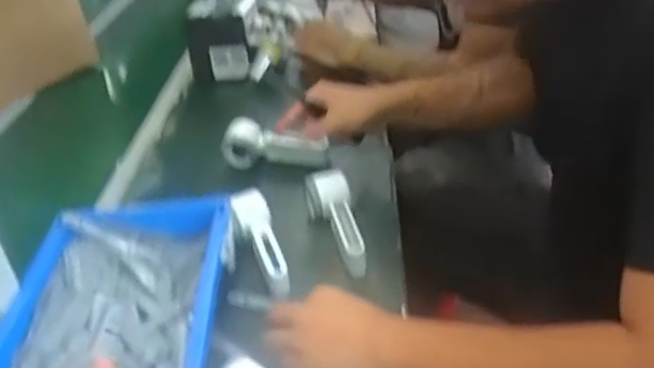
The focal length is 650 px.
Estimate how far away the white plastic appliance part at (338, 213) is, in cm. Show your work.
Opposite edges: (324, 170), (354, 278)
Real size ≈ 14.3 cm
Apparent size = √((354 − 324)² + (278 − 170)²) = 112 px
Depth = focal length × real size ÷ apparent size = 650 × 14.3 ÷ 112 = 83.0 cm
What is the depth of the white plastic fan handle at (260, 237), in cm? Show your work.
Opposite edges: (243, 190), (278, 298)
Real size ≈ 13.8 cm
Apparent size = √((278 − 243)² + (298 − 190)²) = 114 px
Depth = focal length × real size ÷ apparent size = 650 × 13.8 ÷ 114 = 78.7 cm
